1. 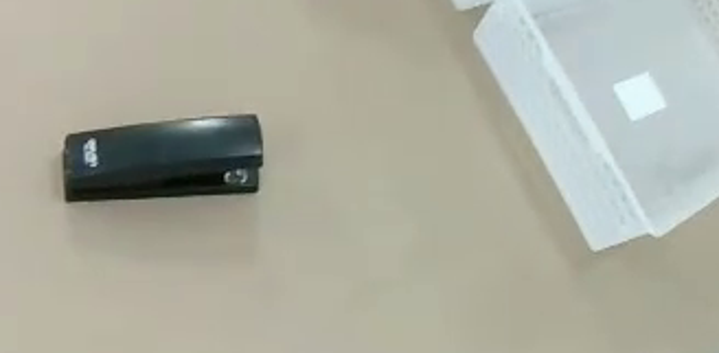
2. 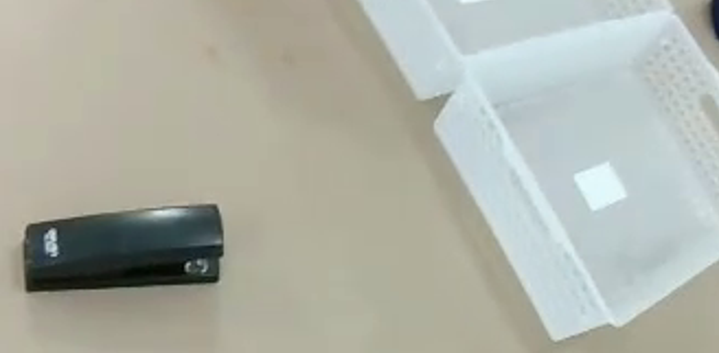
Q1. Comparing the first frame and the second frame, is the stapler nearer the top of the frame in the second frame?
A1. no

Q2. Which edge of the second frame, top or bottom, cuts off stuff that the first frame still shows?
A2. bottom

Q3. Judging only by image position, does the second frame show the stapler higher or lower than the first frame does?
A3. lower

